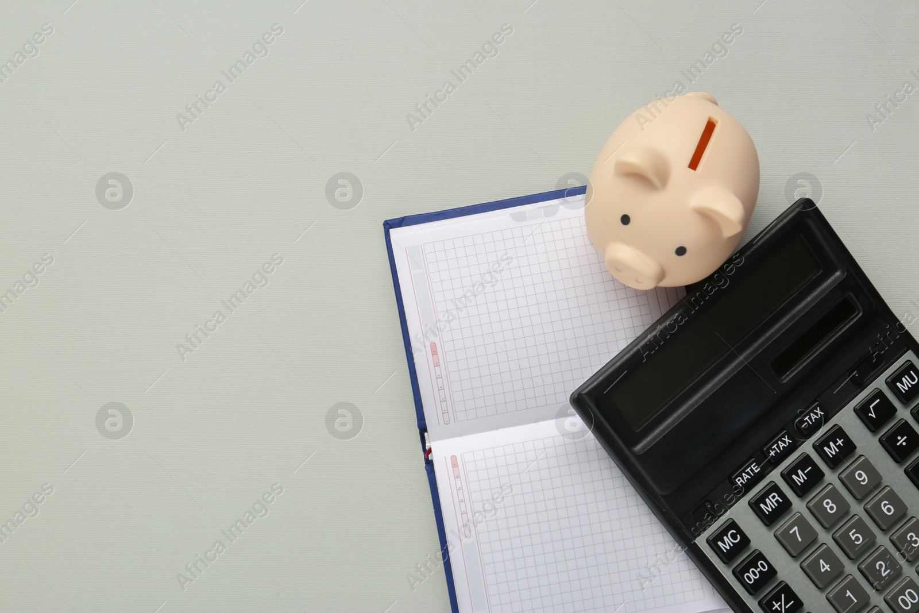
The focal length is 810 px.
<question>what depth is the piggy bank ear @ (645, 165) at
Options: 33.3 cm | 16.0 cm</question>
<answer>33.3 cm</answer>
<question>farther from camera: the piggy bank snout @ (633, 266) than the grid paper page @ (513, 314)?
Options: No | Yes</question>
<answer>No</answer>
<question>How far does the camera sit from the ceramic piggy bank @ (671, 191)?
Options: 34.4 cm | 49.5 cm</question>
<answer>34.4 cm</answer>
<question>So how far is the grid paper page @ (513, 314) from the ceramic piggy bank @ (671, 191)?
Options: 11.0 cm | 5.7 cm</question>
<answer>11.0 cm</answer>
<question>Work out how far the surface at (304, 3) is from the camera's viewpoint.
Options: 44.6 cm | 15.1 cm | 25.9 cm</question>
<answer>44.6 cm</answer>
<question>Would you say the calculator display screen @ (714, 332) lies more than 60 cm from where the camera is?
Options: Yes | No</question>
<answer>No</answer>
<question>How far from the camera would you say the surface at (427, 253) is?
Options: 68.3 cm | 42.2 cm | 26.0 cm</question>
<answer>42.2 cm</answer>
